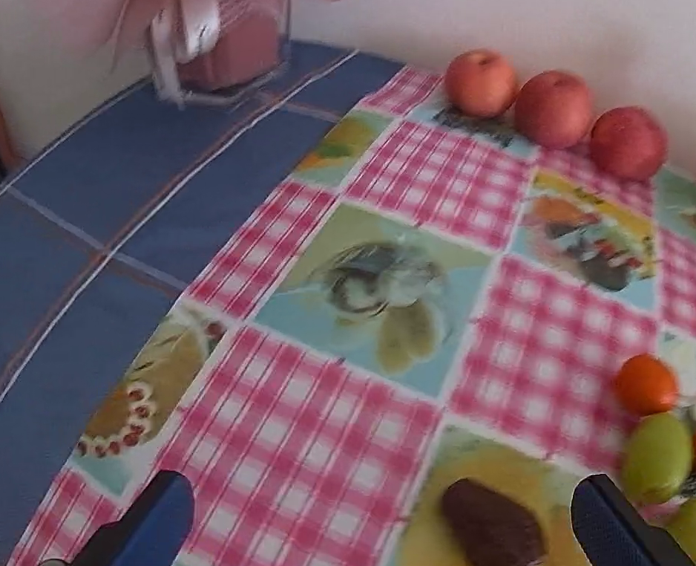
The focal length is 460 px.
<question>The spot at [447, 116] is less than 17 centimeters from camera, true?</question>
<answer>no</answer>
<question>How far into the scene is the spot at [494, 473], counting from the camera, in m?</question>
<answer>0.206 meters</answer>
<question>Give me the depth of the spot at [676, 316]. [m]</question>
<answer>0.266 meters</answer>
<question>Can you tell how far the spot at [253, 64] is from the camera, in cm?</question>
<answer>42.4 centimeters</answer>
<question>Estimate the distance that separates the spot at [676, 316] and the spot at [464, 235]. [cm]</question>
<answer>16.8 centimeters</answer>
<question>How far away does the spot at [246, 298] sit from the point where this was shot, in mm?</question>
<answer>271 millimeters</answer>
